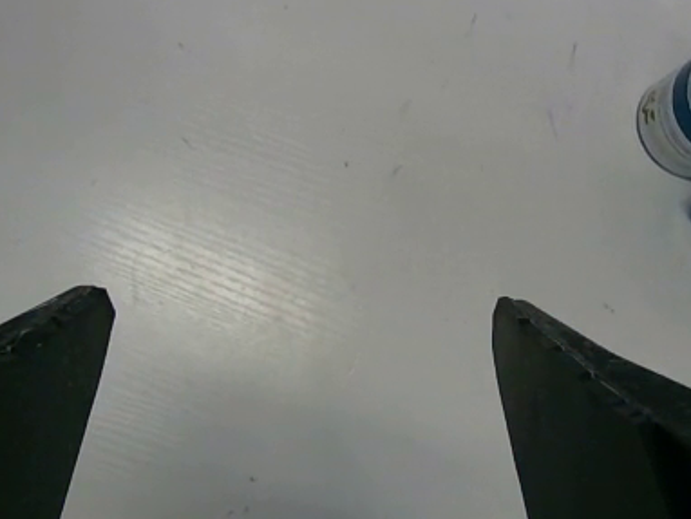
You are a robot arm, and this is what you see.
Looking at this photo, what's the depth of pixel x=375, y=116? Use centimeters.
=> The depth is 40.0 cm.
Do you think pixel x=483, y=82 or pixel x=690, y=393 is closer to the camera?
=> Pixel x=690, y=393 is closer.
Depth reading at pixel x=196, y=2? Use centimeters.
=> Approximately 39.6 cm.
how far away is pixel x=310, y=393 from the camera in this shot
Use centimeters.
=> 37.7 cm or so.
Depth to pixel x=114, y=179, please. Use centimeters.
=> 37.8 cm.
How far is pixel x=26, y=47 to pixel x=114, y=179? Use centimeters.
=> Roughly 9.0 cm.
